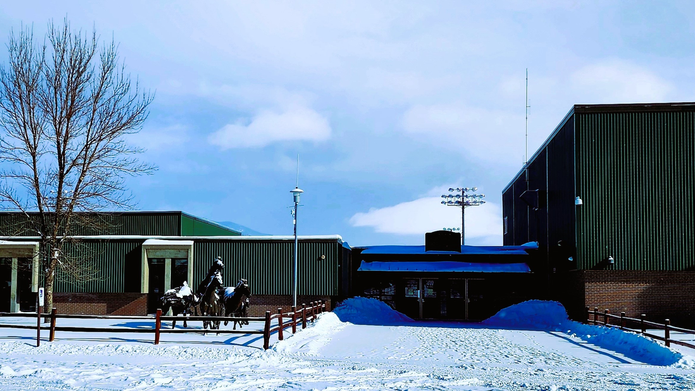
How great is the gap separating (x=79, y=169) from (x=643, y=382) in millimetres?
23990

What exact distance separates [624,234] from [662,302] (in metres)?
2.92

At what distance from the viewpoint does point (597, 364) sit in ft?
44.1

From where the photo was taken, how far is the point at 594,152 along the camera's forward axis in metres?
24.4

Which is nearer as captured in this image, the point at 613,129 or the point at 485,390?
the point at 485,390

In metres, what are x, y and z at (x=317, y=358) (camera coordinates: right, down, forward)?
(-0.70, 3.83, 14.49)

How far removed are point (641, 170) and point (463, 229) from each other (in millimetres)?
33307

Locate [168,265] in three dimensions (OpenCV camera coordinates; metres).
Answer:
(-8.12, 3.22, 28.54)

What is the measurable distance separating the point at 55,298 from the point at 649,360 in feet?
82.8

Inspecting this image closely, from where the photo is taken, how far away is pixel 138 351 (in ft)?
50.4

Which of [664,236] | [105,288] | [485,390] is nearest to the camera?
[485,390]

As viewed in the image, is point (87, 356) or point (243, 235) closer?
point (87, 356)

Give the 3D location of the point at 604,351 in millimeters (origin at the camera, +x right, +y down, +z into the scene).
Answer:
(6828, 4141, 16090)

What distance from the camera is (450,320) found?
29.7m

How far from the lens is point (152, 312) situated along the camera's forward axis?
28196mm

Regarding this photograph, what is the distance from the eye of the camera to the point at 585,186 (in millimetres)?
24292

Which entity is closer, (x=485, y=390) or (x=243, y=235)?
(x=485, y=390)

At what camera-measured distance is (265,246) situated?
1115 inches

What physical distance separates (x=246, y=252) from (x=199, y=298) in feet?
20.9

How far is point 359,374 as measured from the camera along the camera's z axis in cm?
1206

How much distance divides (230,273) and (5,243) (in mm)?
10683

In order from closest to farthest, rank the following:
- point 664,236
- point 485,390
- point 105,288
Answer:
point 485,390
point 664,236
point 105,288

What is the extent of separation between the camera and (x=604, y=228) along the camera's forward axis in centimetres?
2398
